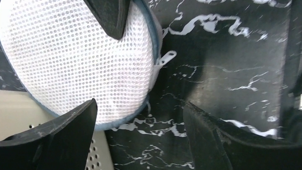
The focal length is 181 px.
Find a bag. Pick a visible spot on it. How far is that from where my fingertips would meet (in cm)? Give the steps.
Where the fingertips would meet: at (139, 106), depth ≈ 14.9 cm
Bag: at (76, 53), depth ≈ 16.3 cm
Ahead = object depth - fingertip depth = 16.3 - 14.9 = 1.4 cm
Right of the fingertips ≈ -5.7 cm
Down from the fingertips ≈ -4.6 cm
Straight-line distance = √(ahead² + right² + down²) = √(1.4² + (-5.7)² + (-4.6)²) = 7.5 cm
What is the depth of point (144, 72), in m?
0.157
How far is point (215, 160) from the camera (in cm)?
8.4
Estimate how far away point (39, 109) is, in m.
0.199
